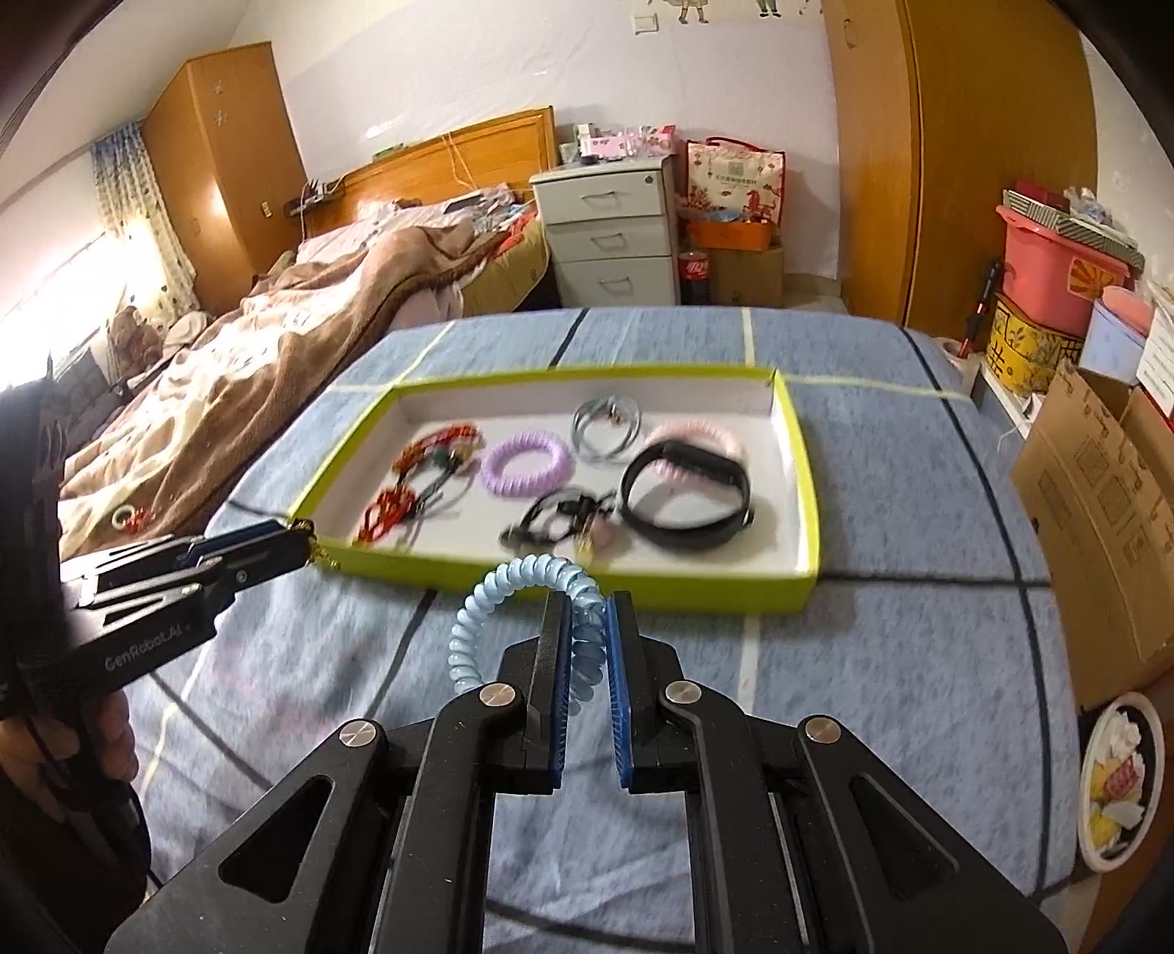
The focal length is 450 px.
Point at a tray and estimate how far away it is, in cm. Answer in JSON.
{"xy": [748, 584], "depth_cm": 16.3}
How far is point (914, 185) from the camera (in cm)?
57.7
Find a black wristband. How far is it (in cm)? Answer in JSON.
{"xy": [682, 455], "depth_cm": 22.1}
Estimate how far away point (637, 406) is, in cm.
28.8
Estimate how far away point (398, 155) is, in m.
1.453
